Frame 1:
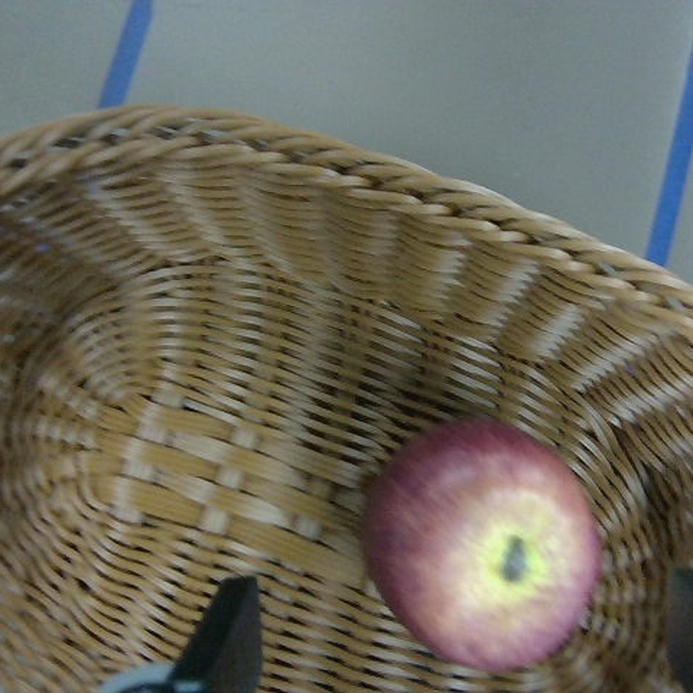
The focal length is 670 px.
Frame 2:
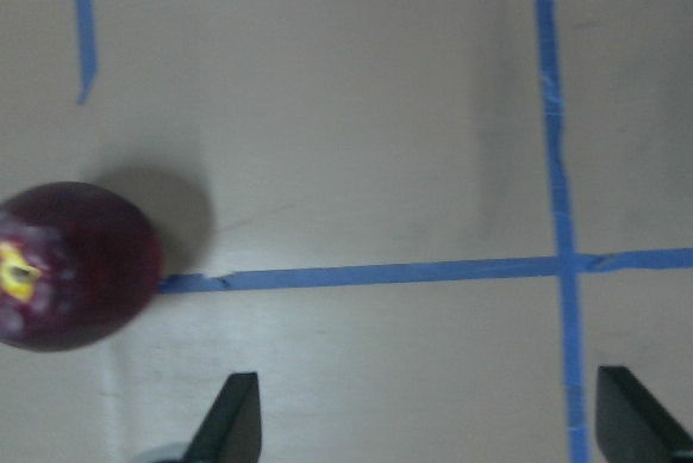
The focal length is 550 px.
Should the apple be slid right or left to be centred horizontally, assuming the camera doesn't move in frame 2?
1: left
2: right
2
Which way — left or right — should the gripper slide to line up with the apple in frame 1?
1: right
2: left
1
